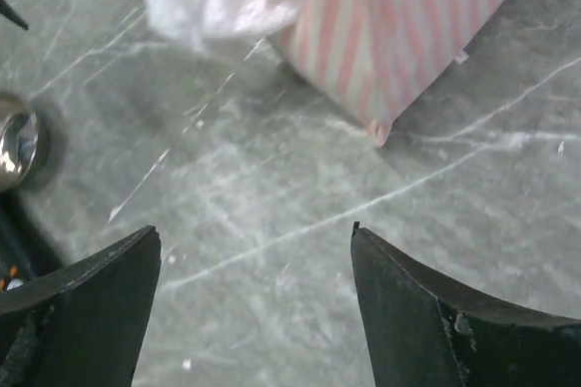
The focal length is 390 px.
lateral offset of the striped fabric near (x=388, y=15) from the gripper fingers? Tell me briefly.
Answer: Maybe 7.1 cm right.
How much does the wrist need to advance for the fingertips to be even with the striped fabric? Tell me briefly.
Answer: Roughly 13.4 cm ahead of the tips.
